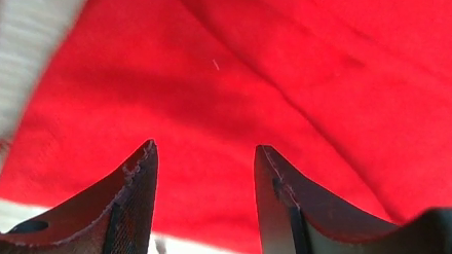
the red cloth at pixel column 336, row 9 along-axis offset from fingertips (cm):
5.6
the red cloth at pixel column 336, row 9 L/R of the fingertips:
right
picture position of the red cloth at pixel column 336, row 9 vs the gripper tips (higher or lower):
higher
